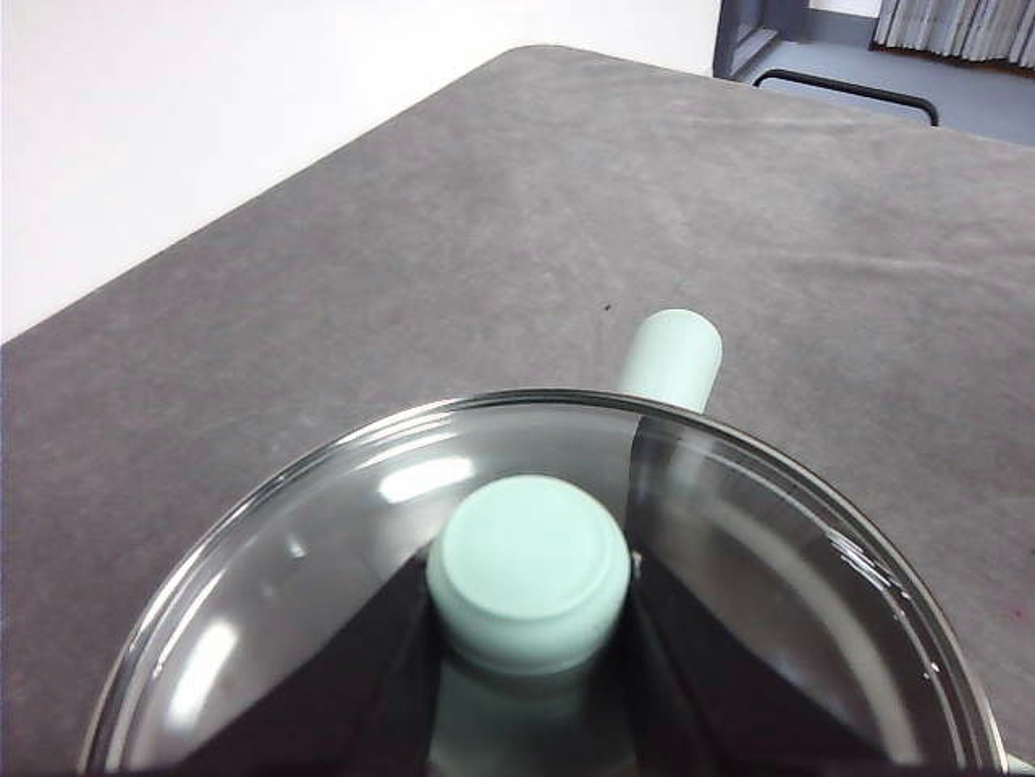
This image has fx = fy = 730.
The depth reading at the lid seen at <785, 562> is 17 centimeters.
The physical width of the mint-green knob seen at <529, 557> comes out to 3 centimeters.
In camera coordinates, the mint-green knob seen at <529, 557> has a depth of 11 centimeters.
